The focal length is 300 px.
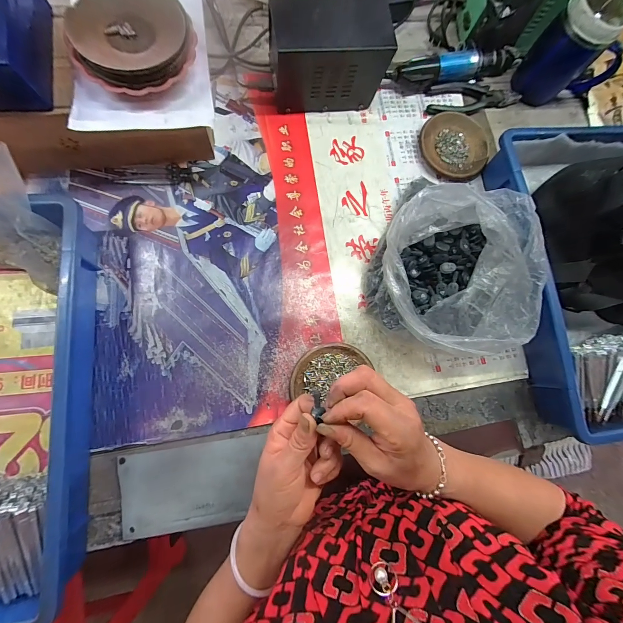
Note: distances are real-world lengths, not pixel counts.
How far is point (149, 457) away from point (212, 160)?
0.416 m

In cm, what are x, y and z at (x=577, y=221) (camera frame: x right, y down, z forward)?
(36.9, -12.5, 42.0)

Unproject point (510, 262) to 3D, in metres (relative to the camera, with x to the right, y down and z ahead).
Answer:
(0.248, -0.061, 0.378)

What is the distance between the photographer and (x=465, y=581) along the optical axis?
0.218 m

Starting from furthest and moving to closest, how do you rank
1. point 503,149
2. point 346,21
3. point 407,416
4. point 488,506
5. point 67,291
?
point 503,149
point 346,21
point 67,291
point 488,506
point 407,416

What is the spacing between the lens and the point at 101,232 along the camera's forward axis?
0.413m

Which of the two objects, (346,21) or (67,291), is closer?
(67,291)

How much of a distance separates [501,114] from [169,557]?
4.112 ft

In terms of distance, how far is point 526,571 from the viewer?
0.219 m

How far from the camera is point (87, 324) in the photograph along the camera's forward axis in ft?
1.211

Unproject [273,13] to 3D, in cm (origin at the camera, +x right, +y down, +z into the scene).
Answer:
(-5.0, -39.0, 39.6)

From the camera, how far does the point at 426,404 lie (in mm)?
426

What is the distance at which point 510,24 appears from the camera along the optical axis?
47.0cm

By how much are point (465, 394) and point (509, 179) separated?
0.309 meters

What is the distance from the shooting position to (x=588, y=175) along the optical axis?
40.8 centimetres

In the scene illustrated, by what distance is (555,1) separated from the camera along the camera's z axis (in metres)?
0.460

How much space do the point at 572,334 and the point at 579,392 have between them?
13.6 cm

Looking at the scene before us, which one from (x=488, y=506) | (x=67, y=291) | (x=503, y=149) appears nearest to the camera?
(x=488, y=506)

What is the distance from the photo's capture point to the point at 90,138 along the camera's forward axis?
0.384m

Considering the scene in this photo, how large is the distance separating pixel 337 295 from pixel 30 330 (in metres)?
0.398

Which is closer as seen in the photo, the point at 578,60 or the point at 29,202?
the point at 29,202

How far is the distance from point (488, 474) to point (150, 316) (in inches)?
17.28

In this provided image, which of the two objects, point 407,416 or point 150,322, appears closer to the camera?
point 407,416
